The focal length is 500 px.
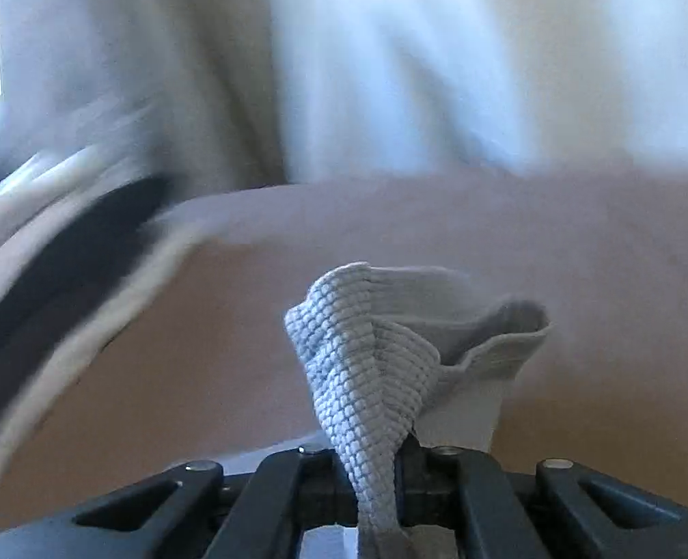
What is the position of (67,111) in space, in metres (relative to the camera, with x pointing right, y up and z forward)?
(-0.624, 0.387, 0.964)

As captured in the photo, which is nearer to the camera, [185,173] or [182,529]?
[182,529]

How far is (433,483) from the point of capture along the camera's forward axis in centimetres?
9.1

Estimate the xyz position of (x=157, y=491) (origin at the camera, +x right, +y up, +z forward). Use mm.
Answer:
(-34, -37, 79)

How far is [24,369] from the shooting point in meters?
0.390

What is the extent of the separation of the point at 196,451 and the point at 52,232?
0.279 m

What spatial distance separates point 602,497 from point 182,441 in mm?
265

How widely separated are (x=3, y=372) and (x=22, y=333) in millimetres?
41

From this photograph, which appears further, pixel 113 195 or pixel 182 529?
pixel 113 195

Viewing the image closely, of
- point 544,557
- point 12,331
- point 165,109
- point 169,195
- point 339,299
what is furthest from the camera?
point 165,109

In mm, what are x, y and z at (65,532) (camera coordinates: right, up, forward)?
(-42, -36, 59)

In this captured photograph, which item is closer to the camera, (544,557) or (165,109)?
(544,557)

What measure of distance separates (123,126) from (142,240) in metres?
0.649

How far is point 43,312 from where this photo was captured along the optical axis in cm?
41.2

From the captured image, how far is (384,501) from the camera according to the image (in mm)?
92

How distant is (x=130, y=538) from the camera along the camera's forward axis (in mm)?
60

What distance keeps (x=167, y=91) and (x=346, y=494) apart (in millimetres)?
1068

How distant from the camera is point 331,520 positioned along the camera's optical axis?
0.092 m

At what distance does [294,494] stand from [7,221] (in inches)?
17.09

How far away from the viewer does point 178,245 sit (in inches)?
20.84

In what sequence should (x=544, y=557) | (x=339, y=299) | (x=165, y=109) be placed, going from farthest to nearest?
(x=165, y=109)
(x=339, y=299)
(x=544, y=557)

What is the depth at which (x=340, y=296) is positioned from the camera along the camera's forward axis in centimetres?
11.7

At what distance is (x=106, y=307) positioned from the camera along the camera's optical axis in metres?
0.457
